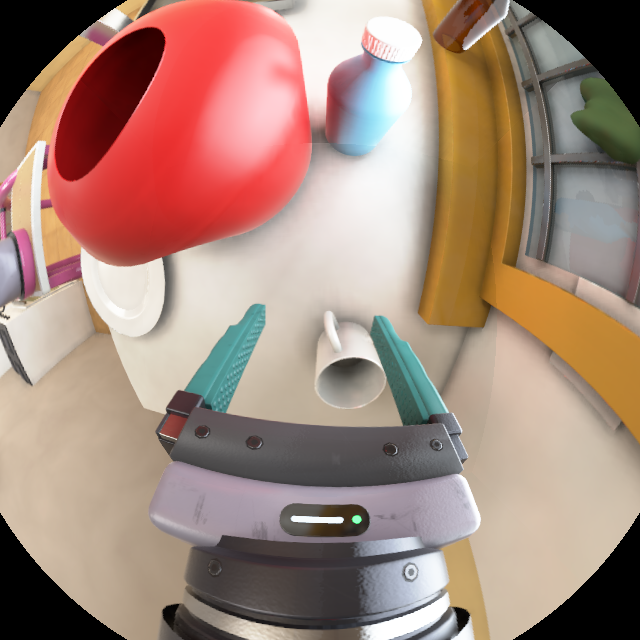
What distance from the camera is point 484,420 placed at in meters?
0.261

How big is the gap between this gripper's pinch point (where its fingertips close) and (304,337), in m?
0.185

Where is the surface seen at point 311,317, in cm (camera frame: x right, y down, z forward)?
(-1.3, -0.4, 33.5)

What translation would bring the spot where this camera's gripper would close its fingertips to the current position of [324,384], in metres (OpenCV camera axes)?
(0.007, 0.091, 0.140)

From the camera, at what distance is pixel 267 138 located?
0.089m

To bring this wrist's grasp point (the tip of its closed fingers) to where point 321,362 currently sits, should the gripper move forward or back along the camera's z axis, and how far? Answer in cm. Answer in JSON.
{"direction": "forward", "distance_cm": 10.2}

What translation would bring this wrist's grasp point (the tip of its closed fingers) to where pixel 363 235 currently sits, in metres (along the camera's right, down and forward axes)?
(0.059, -0.112, 0.114)

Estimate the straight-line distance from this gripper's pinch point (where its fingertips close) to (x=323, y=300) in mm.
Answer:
157

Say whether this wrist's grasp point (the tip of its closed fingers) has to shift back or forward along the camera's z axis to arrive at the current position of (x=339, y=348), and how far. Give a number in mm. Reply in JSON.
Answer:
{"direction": "forward", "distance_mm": 92}

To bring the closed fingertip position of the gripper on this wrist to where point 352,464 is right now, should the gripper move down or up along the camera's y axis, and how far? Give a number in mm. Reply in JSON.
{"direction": "down", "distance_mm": 37}

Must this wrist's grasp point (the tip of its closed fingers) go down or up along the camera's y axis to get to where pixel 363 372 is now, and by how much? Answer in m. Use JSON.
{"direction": "down", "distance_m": 0.081}

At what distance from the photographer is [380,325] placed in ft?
0.493

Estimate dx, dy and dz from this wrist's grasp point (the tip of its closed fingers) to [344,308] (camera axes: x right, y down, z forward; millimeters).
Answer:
(36, -17, 160)

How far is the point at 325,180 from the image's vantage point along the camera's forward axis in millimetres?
251

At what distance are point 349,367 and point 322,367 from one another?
11.8 centimetres

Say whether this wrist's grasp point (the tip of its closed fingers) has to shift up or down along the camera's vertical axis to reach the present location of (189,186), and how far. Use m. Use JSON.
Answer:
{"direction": "up", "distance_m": 0.067}

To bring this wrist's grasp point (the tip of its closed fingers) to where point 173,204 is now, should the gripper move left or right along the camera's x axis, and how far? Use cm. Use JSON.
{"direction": "left", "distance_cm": 7.6}

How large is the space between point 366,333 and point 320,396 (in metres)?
0.112

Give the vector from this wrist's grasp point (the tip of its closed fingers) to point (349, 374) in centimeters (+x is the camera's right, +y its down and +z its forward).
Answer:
(4.7, 8.7, 18.1)

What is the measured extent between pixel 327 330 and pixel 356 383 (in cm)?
11.8
